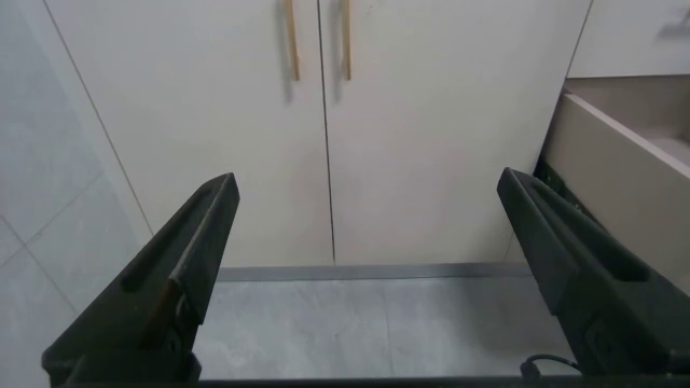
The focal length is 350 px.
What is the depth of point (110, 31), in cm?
53.2
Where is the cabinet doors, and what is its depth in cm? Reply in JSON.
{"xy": [432, 119], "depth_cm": 63.3}
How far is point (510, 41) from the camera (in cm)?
55.4
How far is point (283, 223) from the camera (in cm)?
77.7
